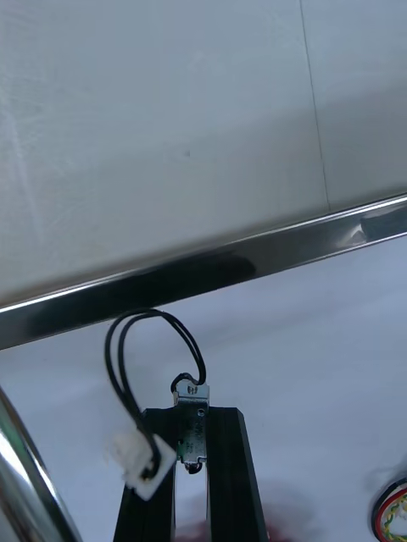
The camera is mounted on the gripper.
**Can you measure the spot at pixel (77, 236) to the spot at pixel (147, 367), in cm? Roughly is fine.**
5 centimetres

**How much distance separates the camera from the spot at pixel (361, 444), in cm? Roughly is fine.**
15 centimetres

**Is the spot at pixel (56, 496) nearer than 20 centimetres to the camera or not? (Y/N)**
Y

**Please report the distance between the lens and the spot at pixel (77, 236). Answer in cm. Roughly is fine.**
11 centimetres

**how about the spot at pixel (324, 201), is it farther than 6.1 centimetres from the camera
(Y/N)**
Y

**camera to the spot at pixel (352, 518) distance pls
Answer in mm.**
166 millimetres

